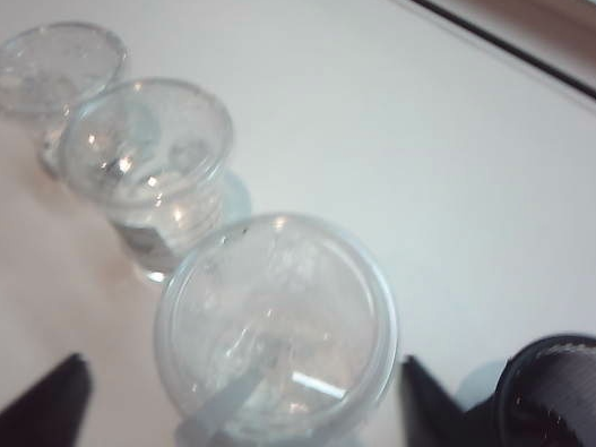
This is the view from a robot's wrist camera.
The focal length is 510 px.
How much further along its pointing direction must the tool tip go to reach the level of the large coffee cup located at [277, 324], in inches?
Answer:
2.9 inches.
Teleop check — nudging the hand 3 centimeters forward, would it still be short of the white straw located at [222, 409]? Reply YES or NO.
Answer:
YES.
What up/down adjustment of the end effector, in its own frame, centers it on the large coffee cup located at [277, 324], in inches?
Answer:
2.7 inches down.
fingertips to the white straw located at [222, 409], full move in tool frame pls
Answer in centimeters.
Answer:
1.7 centimeters left, 8.2 centimeters down, 4.8 centimeters forward.
